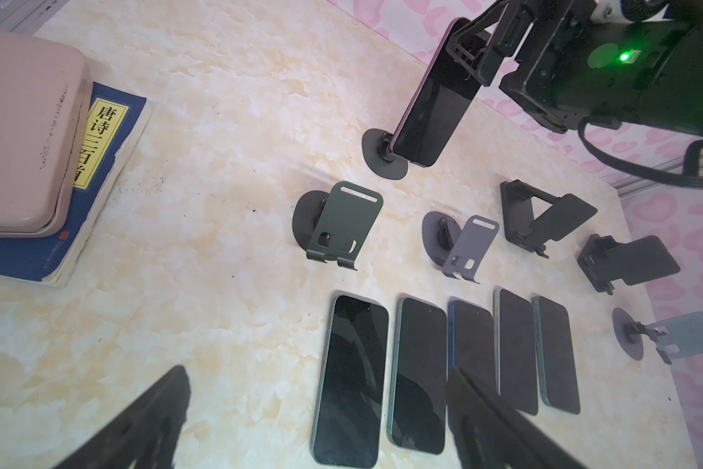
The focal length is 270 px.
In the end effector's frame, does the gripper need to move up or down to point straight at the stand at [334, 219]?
Down.
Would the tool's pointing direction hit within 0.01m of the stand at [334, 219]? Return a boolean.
False
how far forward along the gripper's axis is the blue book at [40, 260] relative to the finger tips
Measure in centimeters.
11.7cm.
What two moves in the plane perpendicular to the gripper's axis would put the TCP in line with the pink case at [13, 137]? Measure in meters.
0.229m left, then 0.055m up.
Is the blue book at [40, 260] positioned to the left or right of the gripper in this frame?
Left.
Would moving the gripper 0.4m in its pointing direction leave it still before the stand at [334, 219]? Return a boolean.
False
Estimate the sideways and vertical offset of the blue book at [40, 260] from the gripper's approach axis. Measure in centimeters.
21.3cm left, then 2.7cm down.
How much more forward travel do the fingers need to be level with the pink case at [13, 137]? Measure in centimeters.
15.3cm.
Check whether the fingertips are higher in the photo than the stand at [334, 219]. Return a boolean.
False.
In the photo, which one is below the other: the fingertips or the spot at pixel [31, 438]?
The spot at pixel [31, 438].
